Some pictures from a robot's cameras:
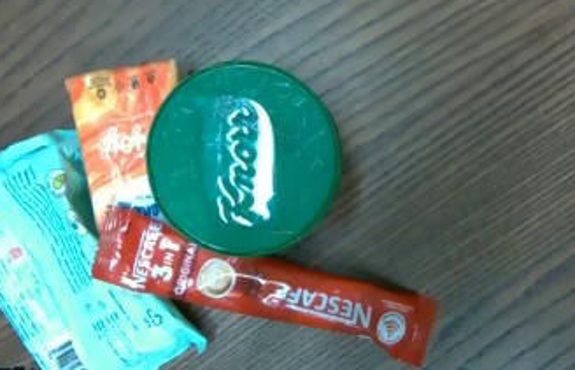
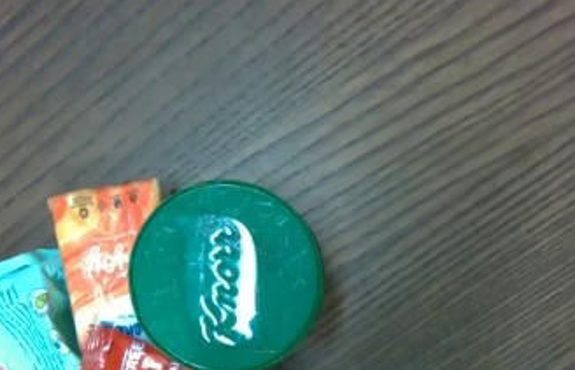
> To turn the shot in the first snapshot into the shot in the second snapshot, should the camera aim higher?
Yes.
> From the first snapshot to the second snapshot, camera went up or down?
Up.
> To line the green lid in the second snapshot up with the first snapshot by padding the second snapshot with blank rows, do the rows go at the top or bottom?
Bottom.
